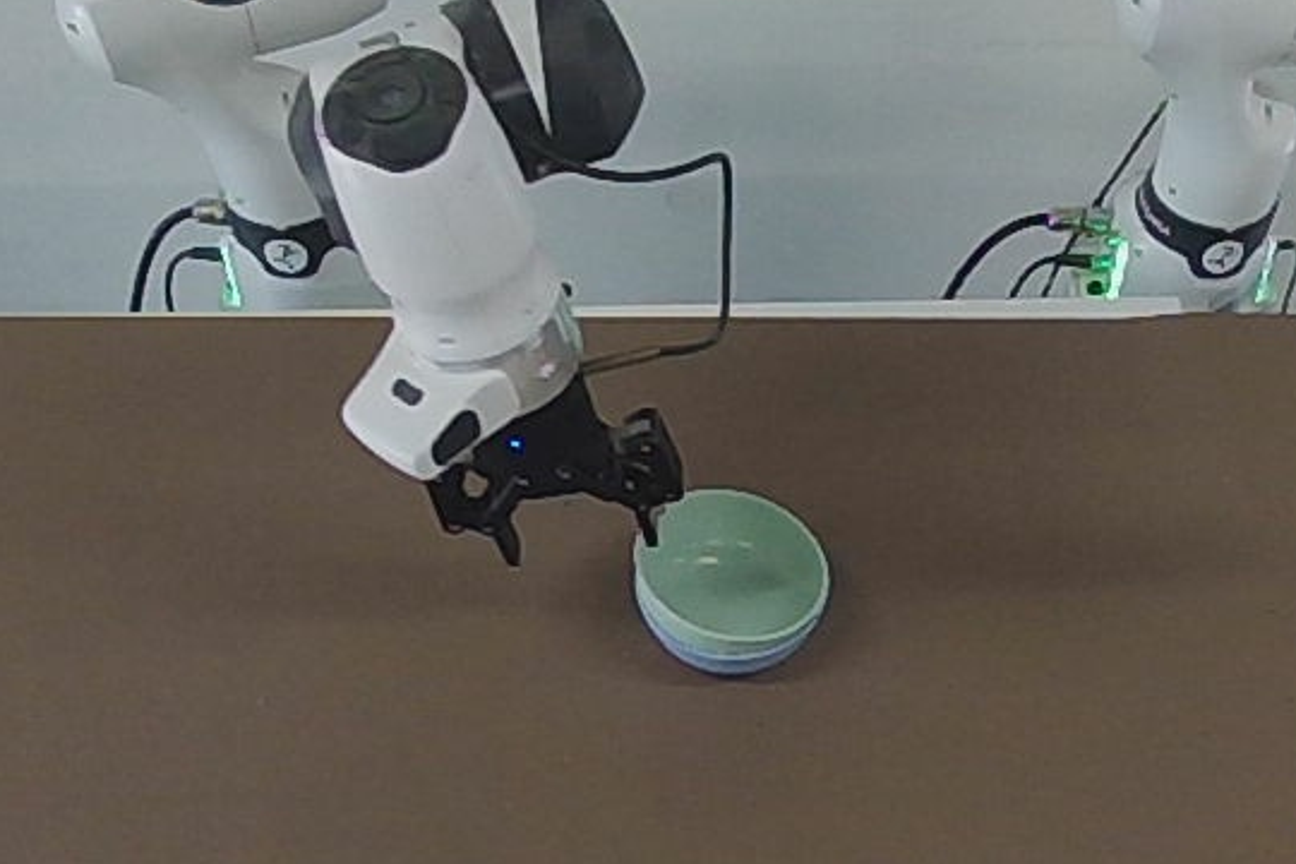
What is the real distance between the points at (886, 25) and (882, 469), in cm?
82.4
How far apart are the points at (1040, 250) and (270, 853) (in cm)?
93.1
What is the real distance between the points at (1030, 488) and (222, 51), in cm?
70.0
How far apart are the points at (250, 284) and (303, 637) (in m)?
0.449
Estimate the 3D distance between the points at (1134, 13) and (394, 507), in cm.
68.4
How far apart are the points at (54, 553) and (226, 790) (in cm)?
25.6
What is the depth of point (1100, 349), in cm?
124.2
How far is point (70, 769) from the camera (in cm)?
98.6
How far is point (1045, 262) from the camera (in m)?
1.455
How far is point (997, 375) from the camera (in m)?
1.217
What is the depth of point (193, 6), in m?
1.071
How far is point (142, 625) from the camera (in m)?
1.051
